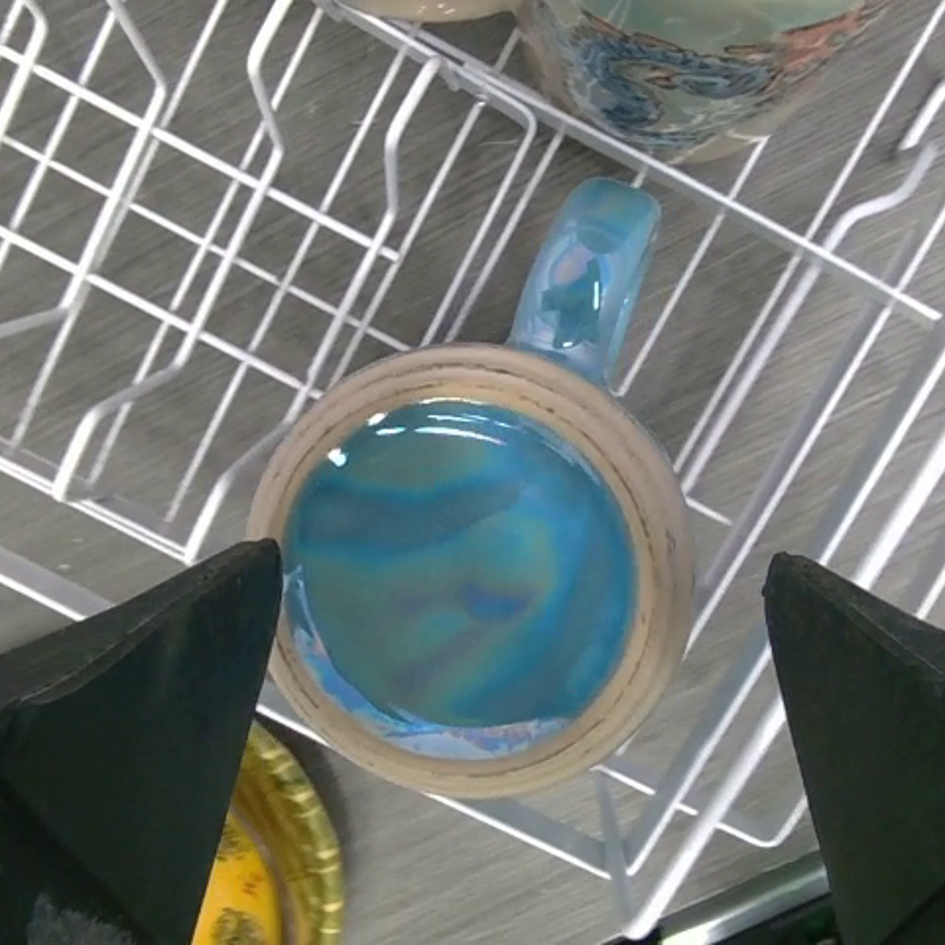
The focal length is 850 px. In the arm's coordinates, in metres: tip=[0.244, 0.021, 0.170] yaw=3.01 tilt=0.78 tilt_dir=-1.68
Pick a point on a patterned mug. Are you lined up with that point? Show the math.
Patterned mug: at (699, 67)
Where the gripper would land, going straight down: (516, 571)
Gap right in the picture ≈ 0.032 m
Gap up in the picture ≈ 0.089 m
Picture right, in the arm's axes = (cos(yaw), sin(yaw)) = (cos(3.01), sin(3.01)) = (-0.991, 0.131)
Picture up, in the arm's axes = (-sin(yaw), cos(yaw)) = (-0.131, -0.991)
Move = gap right × picture right + gap up × picture up = 0.032 × (-0.991, 0.131) + 0.089 × (-0.131, -0.991) = (-0.043, -0.084) m
Target = tip + move = (0.244, 0.021) + (-0.043, -0.084) = (0.201, -0.063) m
Length of the move = √((-0.043)² + (-0.084)²) = 0.094 m
Lined up (within 0.02 m)? 0.094 ≥ 0.02, so no
